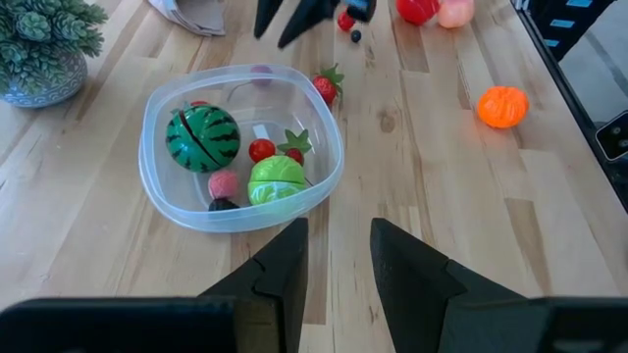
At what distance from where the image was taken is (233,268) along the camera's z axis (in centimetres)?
26.3

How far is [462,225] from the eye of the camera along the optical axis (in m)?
0.303

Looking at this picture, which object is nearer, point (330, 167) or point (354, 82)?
point (330, 167)

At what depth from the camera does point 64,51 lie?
0.293m

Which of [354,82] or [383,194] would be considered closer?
[383,194]

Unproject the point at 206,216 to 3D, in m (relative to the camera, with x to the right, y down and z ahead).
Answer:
(-0.089, 0.030, 0.257)

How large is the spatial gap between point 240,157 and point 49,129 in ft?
0.646

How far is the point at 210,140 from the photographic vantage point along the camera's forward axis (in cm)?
27.8

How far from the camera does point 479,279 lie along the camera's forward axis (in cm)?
6.5

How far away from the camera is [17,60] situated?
10.54 inches

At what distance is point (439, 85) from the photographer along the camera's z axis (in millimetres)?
410

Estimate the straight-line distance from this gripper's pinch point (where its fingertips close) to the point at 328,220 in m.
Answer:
0.185

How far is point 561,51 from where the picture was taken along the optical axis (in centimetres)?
70.5

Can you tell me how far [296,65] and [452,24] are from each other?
25.6 cm

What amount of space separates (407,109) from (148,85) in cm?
30.4

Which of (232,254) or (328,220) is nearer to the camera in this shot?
(232,254)

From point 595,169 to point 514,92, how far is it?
0.127 metres

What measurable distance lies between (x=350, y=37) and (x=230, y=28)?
0.167 meters

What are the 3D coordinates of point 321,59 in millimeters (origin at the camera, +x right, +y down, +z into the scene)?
(6, -158, 417)

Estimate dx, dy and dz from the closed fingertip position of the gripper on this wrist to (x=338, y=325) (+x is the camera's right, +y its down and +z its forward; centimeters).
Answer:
(0.7, 9.4, 13.6)

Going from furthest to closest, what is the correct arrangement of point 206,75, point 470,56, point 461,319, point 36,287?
point 470,56 > point 206,75 > point 36,287 > point 461,319

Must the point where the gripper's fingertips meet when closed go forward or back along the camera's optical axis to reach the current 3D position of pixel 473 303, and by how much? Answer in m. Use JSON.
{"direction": "back", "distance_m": 0.055}

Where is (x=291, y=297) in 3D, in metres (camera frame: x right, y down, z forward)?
(-0.006, 0.027, 0.071)

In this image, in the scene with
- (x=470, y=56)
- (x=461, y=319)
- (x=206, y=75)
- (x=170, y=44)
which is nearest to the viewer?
(x=461, y=319)

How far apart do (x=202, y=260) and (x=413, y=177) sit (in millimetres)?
217

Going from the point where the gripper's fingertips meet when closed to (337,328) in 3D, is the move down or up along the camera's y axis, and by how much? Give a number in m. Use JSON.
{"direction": "down", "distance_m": 0.097}

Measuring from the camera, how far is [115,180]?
0.295 m
